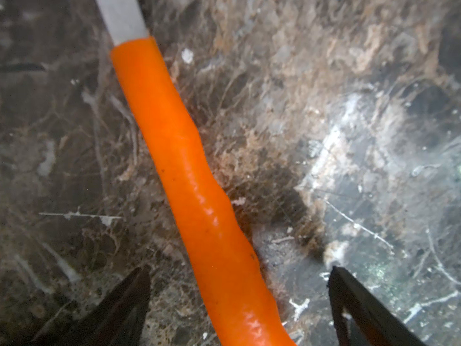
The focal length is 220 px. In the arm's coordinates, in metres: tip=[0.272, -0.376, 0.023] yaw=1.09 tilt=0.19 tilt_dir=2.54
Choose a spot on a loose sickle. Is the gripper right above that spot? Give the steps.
Loose sickle: at (174, 144)
Spot straight below the gripper: (240, 278)
Gap right in the image ≈ -0.022 m
Gap up in the image ≈ 0.058 m
Image right, in the arm's axes = (cos(yaw), sin(yaw)) = (cos(1.09), sin(1.09)) = (0.462, 0.887)
Image up, in the arm's axes = (-sin(yaw), cos(yaw)) = (-0.887, 0.462)
Move = gap right · image right + gap up · image up = -0.022 · (0.462, 0.887) + 0.058 · (-0.887, 0.462) = (-0.062, 0.007) m
New position = tip + move = (0.272, -0.376) + (-0.062, 0.007) = (0.210, -0.369) m
Distance to move = √((-0.062)² + 0.007²) = 0.062 m
Lined up (within 0.02 m)? 0.062 ≥ 0.02, so no
